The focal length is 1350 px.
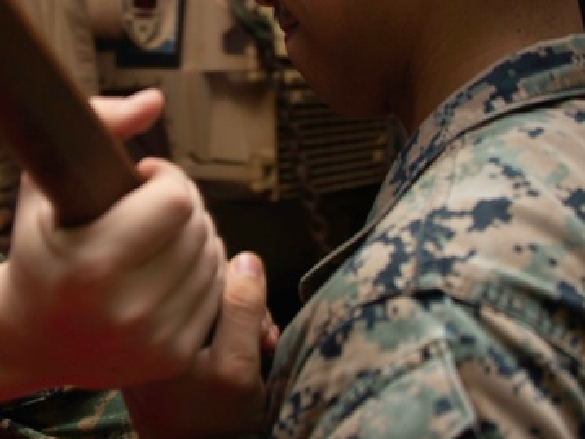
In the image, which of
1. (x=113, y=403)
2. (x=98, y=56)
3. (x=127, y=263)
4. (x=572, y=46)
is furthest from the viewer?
(x=98, y=56)

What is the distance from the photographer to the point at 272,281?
706 centimetres

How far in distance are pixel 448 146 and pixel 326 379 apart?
0.29 metres

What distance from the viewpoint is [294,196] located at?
18.7ft

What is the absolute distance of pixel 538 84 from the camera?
4.07ft

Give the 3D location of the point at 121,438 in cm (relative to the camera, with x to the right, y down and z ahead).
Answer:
(-22, 28, 175)

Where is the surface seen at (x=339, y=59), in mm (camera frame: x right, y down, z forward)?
(45, -155, 1321)

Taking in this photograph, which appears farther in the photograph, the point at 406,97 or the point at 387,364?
the point at 406,97

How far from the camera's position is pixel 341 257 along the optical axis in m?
1.32

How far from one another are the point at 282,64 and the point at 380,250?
4281mm

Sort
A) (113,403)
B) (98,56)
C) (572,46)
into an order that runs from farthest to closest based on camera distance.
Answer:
(98,56) → (113,403) → (572,46)

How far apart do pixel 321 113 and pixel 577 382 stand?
4.81 meters

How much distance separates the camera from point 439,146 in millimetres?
1253

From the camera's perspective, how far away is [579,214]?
1091 millimetres

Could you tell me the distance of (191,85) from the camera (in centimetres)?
537

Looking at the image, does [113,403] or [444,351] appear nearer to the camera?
[444,351]

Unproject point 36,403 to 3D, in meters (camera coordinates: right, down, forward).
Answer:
(-0.33, 0.24, 1.75)

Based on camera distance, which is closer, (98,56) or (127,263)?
(127,263)

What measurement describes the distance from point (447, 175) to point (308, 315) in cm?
16

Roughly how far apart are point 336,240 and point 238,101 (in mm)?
1482

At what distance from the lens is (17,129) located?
2.83 ft

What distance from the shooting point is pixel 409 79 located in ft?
4.35

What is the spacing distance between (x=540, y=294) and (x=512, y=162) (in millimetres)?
147
